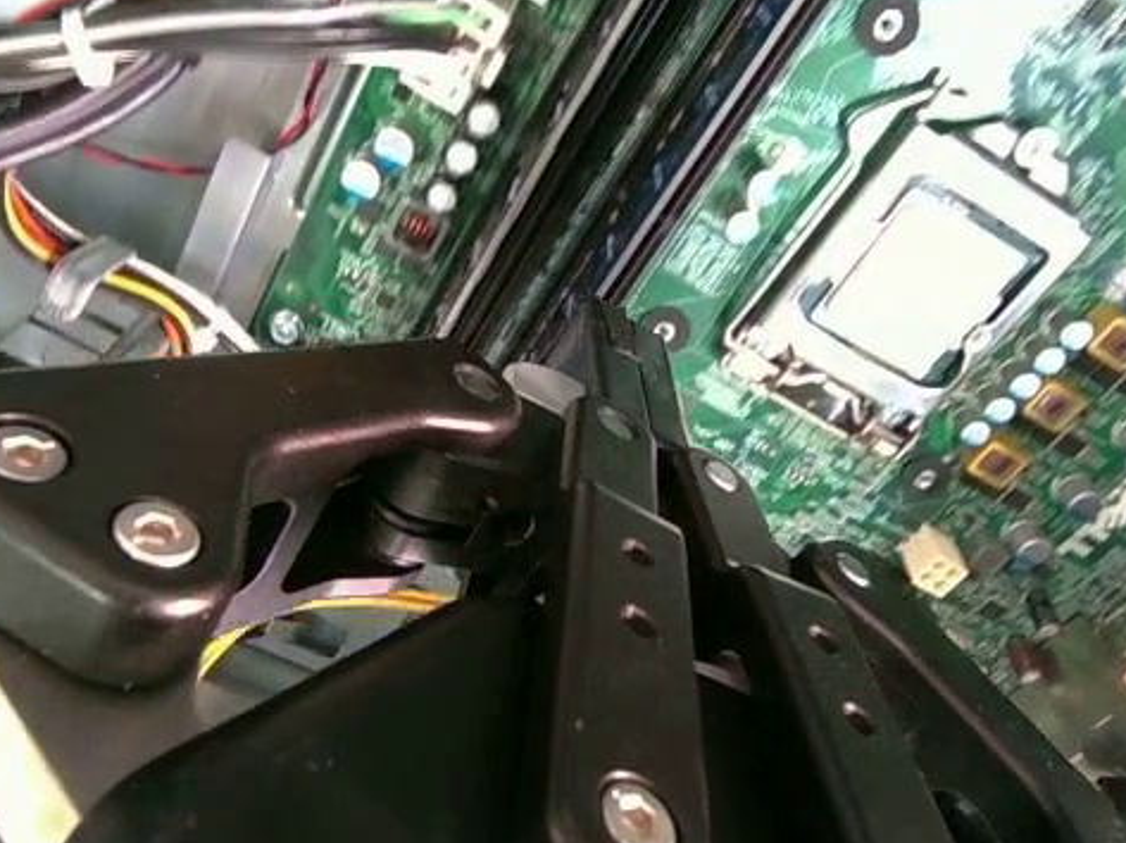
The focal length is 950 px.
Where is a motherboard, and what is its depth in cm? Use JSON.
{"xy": [972, 298], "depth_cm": 19.5}
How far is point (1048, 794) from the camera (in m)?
0.094
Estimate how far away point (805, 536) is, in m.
0.238
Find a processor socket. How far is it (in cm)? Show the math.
Position in the image: (929, 244)
Opposite edges: (827, 422), (1001, 129)
Apparent size = sqrt((1001 - 827)**2 + (422 - 129)**2) = 341 px
Physical size ~ 7.1 cm
Depth = focal length * physical size / apparent size = 950 * 7.1 / 341 = 19.8 cm
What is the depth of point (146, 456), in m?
0.080
